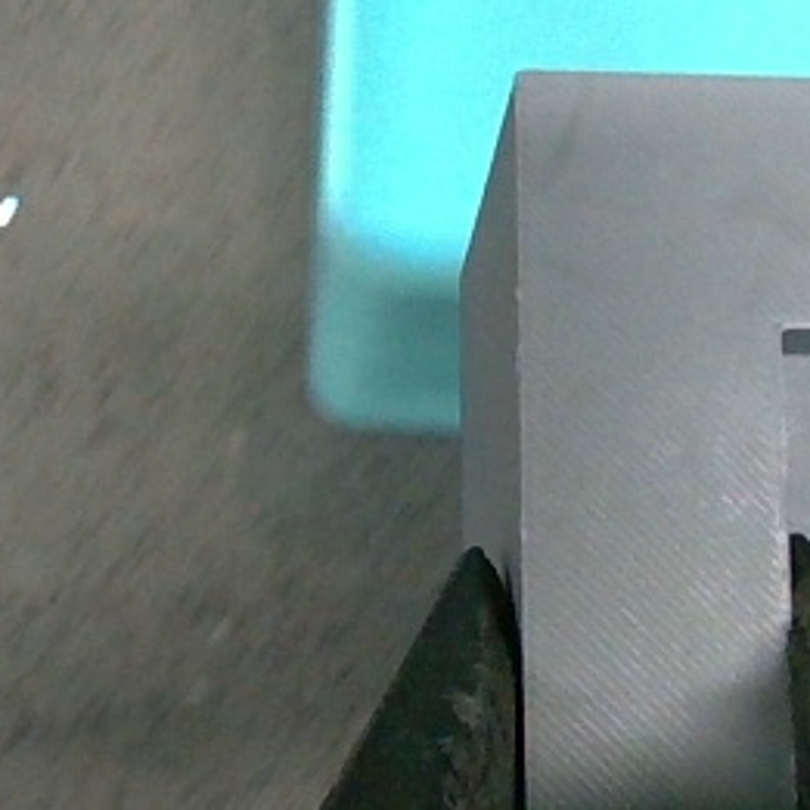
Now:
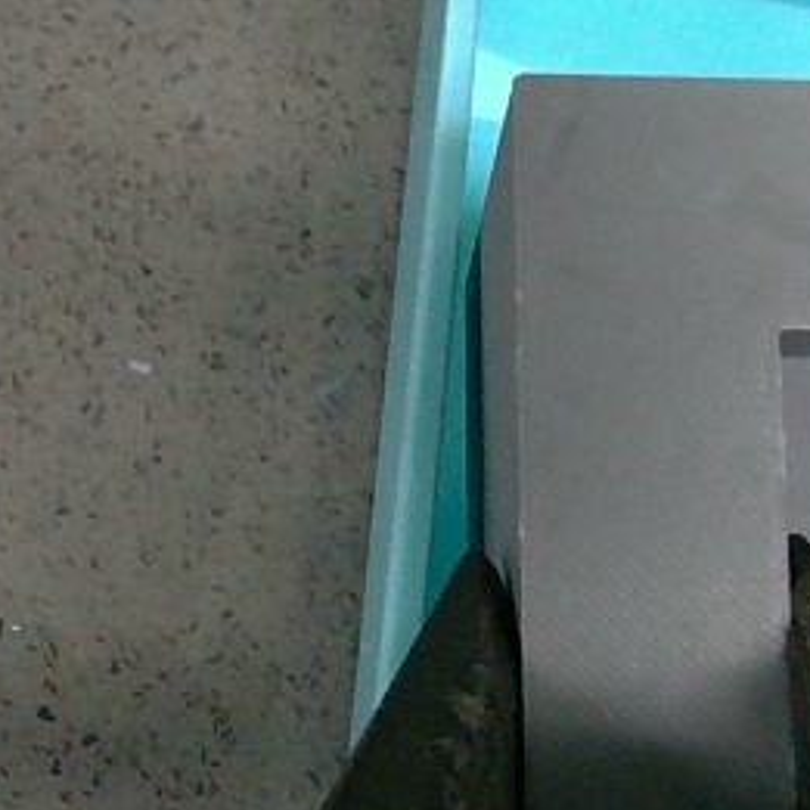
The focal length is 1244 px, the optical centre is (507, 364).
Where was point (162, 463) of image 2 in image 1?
[172, 59]
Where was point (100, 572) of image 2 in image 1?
[136, 125]
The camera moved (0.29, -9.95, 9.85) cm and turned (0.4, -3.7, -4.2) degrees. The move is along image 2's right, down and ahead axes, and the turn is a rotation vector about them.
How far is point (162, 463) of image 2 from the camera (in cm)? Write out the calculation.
Match in image 1: (172, 59)
Lens distortion: small
Corrected for the turn = (172, 59) rotated by (-0.4, 3.7, 4.2) degrees = (280, 52)
Parallax in y = 52 - 463 = -411 px
Pixels from centre = 52 - 364 = -312 px
Depth = (focal length * move down - pixels from centre * move ahead) / parallax = (1244 * (-9.95) - (-312) * 9.85) / (-411) = (-12377.8 - (-3073.2)) / (-411) = -9304.6 / (-411) = 22.6 cm
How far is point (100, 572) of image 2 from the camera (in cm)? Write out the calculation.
Match in image 1: (136, 125)
Lens distortion: small
Corrected for the turn = (136, 125) rotated by (-0.4, 3.7, 4.2) degrees = (240, 115)
Parallax in y = 115 - 572 = -457 px
Pixels from centre = 115 - 364 = -249 px
Depth = (focal length * move down - pixels from centre * move ahead) / parallax = (1244 * (-9.95) - (-249) * 9.85) / (-457) = (-12377.8 - (-2452.65)) / (-457) = -9925.15 / (-457) = 21.7 cm
